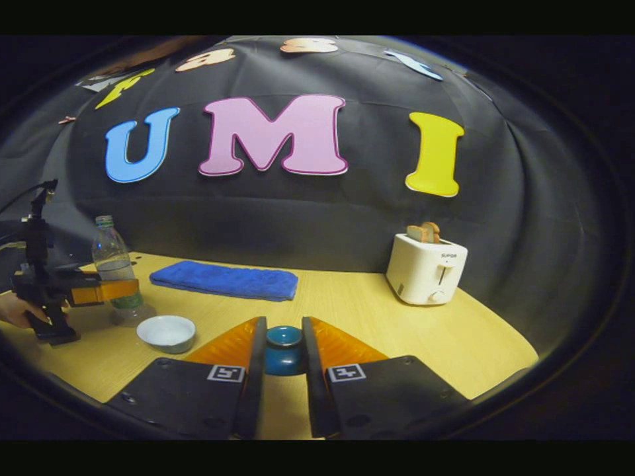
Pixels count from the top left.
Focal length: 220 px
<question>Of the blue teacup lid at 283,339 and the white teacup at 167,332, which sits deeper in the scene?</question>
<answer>The white teacup</answer>
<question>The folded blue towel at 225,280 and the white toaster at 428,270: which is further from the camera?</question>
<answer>The folded blue towel</answer>
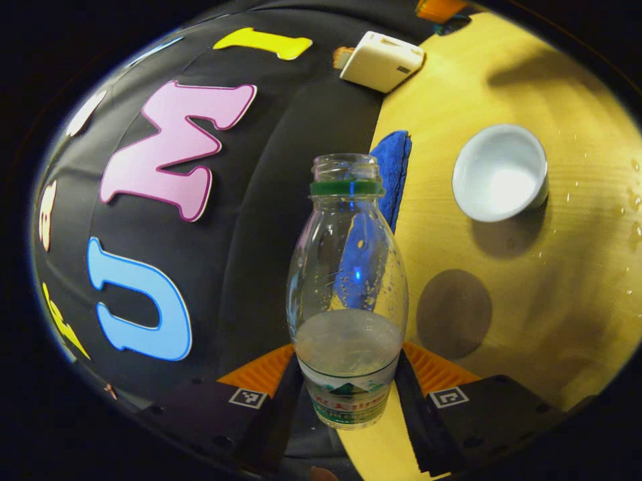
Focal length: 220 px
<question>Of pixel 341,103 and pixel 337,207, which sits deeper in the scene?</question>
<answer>Pixel 341,103</answer>
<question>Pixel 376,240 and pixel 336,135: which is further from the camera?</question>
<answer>Pixel 336,135</answer>
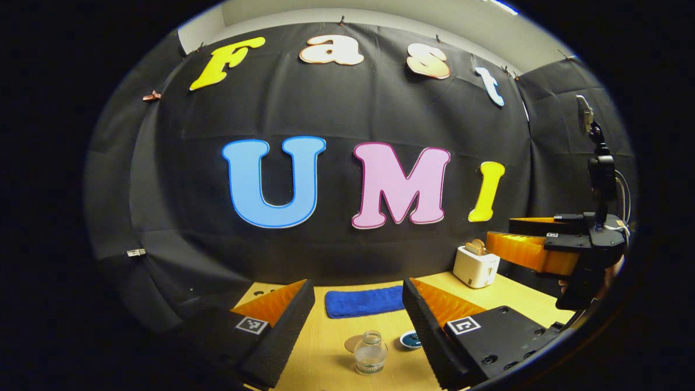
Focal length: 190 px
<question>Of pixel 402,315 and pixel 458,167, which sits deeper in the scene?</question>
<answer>Pixel 458,167</answer>
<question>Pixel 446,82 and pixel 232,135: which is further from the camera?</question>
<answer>Pixel 446,82</answer>
